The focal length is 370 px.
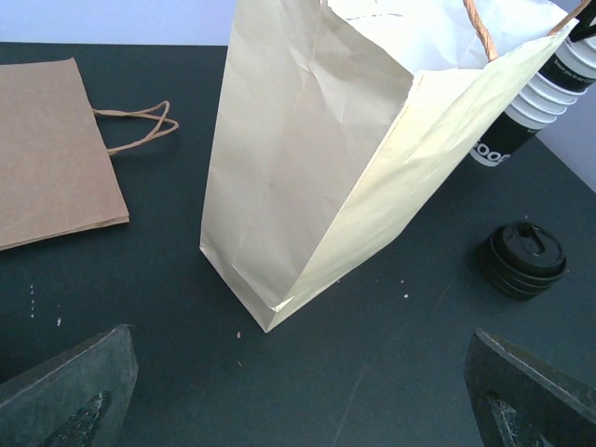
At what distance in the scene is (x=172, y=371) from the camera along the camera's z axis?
0.298 metres

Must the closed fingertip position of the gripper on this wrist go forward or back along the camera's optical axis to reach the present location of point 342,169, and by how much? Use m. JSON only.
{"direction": "forward", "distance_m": 0.081}

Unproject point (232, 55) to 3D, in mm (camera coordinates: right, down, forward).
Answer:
(-38, -98, 209)

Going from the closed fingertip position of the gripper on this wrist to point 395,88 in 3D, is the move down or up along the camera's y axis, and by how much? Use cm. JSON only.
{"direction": "up", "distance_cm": 8.6}

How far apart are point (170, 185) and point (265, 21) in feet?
0.872

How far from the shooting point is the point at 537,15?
0.258 meters

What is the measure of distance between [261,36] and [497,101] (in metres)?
0.150

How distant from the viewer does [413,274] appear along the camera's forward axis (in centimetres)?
42.6

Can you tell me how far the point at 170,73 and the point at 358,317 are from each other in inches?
16.85

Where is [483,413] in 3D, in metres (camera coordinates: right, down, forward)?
(0.044, 0.044, 0.086)

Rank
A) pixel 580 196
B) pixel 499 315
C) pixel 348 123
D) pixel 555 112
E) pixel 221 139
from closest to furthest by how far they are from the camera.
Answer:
pixel 348 123, pixel 221 139, pixel 499 315, pixel 555 112, pixel 580 196

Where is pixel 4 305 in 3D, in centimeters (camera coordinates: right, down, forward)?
(-23.8, 6.4, 29.1)

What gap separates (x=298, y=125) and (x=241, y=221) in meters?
0.107

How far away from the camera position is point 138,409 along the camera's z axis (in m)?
0.276

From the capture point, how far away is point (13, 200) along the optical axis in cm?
33.0

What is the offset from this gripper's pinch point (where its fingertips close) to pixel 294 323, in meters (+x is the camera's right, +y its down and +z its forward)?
(-0.005, 0.060, 0.256)

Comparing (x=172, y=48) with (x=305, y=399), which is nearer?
(x=305, y=399)

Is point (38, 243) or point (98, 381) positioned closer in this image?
point (98, 381)

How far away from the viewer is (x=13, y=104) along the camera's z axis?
39.4 centimetres

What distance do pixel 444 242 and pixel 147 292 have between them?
0.357 meters

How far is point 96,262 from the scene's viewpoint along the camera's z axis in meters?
0.333

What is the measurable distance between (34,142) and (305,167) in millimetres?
333

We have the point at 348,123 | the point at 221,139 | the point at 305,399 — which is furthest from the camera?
the point at 305,399

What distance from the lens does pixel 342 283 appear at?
39.2 cm

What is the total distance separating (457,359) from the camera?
0.376m

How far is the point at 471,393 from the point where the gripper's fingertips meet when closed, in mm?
45
